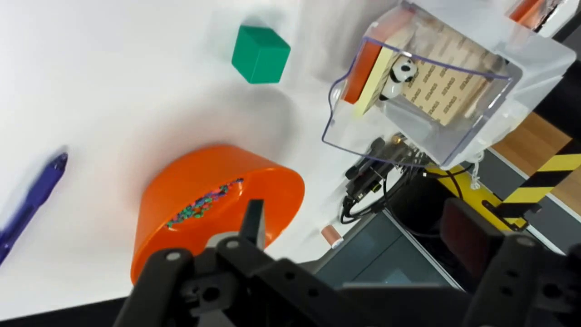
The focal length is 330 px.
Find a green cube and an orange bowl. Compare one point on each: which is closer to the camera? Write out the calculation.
Green cube: at (261, 54), depth ≈ 23.2 cm
Orange bowl: at (181, 181), depth ≈ 26.6 cm
Depths: 23.2 < 26.6
Closer to the camera: green cube
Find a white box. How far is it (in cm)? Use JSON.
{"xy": [540, 59], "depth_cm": 29.4}
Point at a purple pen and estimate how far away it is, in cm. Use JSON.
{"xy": [34, 195], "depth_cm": 22.6}
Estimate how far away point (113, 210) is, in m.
0.298
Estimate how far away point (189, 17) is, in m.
0.216
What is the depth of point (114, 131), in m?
0.244
